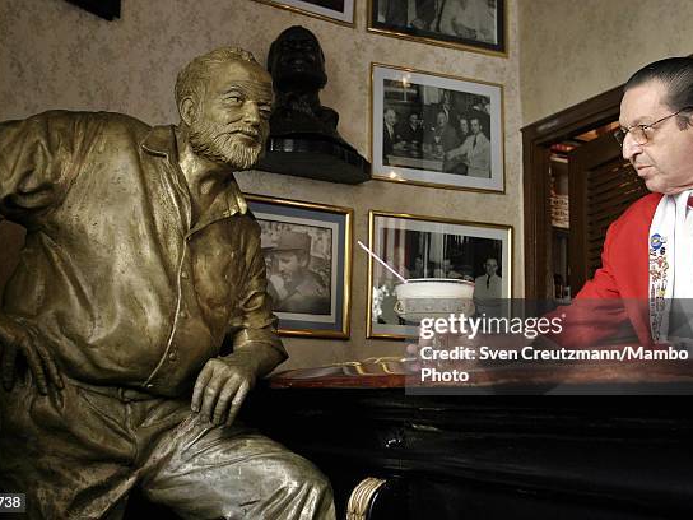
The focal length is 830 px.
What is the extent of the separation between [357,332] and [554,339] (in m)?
2.20

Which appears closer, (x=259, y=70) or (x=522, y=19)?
(x=259, y=70)

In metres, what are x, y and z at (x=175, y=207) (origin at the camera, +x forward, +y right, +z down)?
(2.20, -0.46, -0.14)

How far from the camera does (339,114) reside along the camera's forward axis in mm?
4258

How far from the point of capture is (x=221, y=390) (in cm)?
202

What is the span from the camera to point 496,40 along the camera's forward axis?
481 centimetres

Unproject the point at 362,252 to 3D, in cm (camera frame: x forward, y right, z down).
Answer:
(422, 8, -4)

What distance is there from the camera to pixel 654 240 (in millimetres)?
2653

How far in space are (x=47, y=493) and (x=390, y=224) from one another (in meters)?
2.61

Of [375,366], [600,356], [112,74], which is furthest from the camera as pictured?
[112,74]

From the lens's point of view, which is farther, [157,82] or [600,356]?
[157,82]

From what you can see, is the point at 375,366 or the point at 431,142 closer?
the point at 375,366

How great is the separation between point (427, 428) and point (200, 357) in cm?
67

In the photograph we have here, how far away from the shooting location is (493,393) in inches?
61.8

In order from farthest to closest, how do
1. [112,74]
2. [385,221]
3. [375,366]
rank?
[385,221]
[112,74]
[375,366]

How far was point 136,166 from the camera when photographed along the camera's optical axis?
7.18 ft

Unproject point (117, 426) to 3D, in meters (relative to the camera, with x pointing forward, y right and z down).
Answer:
(2.07, -0.58, 0.42)

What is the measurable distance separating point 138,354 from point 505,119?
3219 mm

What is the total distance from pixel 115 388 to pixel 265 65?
7.60ft

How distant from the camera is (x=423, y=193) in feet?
14.5

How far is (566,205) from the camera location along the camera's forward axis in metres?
5.60

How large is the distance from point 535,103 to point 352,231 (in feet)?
4.49

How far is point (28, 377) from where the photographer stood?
6.67 ft
